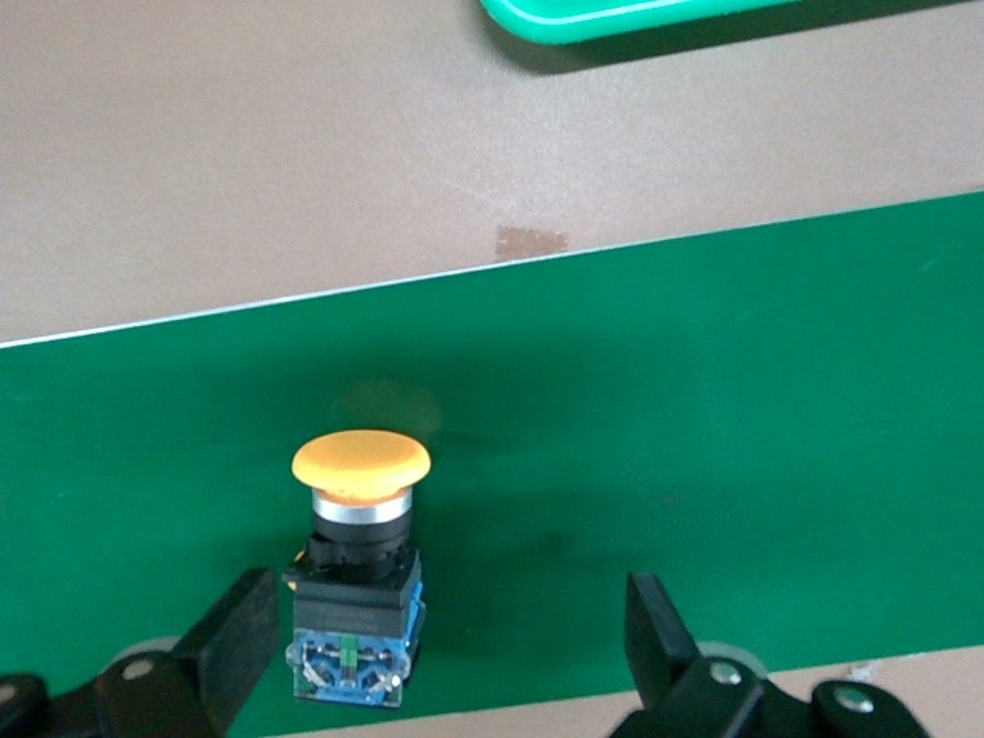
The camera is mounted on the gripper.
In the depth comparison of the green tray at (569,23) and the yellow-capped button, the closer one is the yellow-capped button.
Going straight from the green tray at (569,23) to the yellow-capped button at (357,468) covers 16.7 centimeters.
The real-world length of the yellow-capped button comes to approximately 3.8 centimeters.
